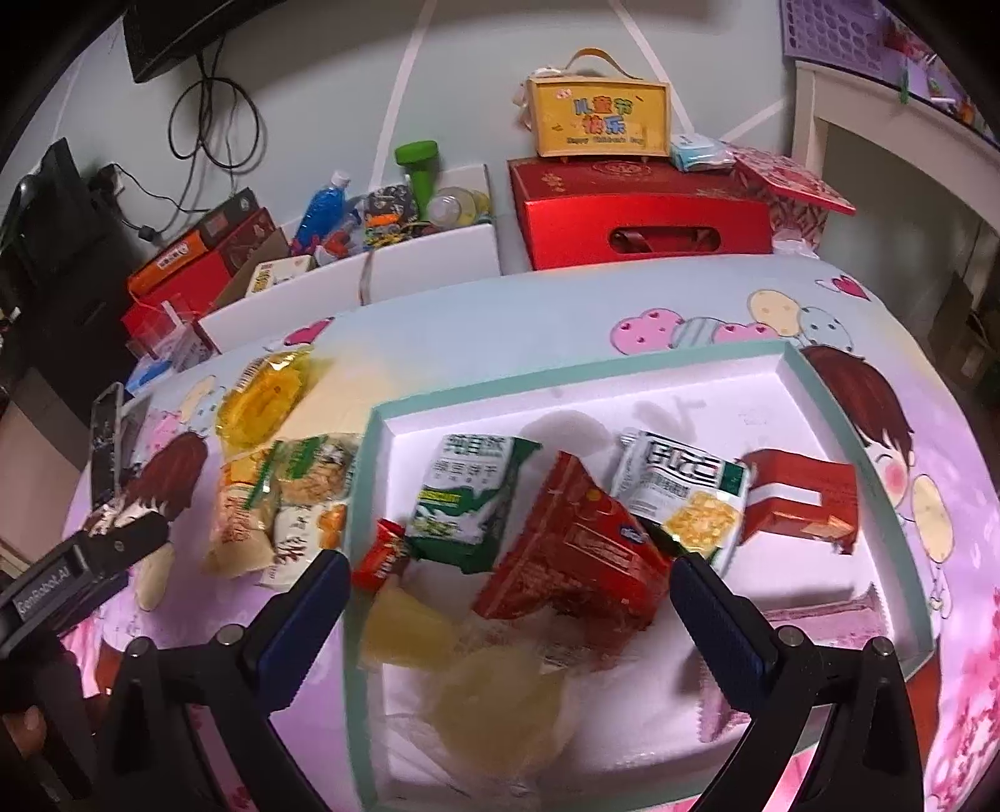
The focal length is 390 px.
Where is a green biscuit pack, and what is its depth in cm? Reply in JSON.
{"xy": [466, 500], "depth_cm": 18.4}
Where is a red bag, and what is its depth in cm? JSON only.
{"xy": [575, 556], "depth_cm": 13.5}
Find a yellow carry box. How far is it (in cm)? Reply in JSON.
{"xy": [597, 119], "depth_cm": 39.4}
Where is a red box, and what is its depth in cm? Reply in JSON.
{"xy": [800, 500], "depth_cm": 15.0}
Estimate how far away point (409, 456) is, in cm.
23.9
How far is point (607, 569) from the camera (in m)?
0.131
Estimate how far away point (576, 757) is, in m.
0.126
